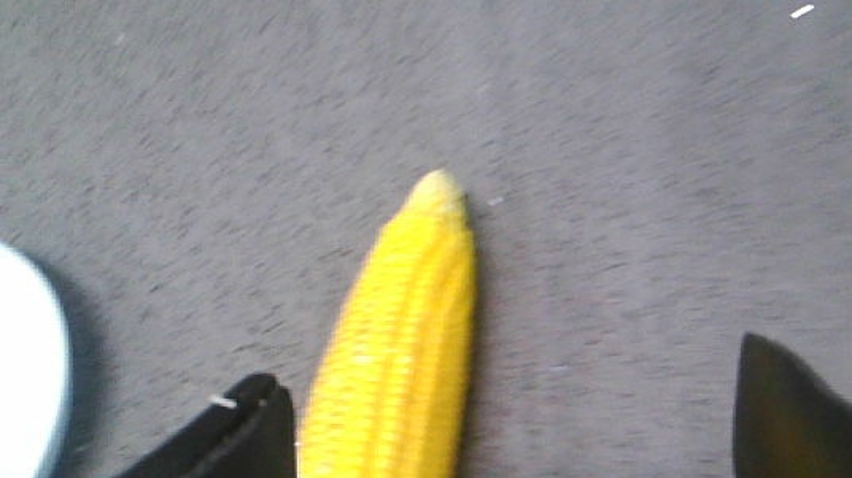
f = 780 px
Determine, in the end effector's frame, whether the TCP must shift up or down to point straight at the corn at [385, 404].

The gripper should go down.

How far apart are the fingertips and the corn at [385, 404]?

That's about 5.5 inches.

